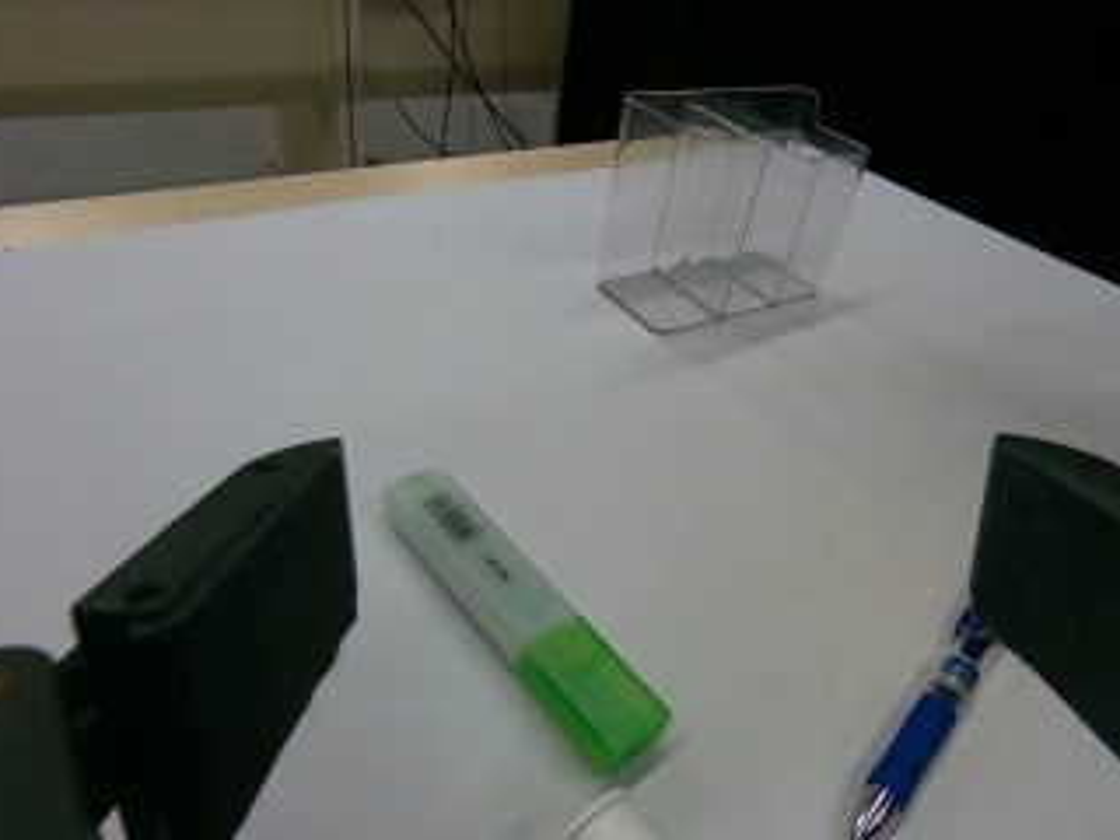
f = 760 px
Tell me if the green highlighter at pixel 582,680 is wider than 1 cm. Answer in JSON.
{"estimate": true}
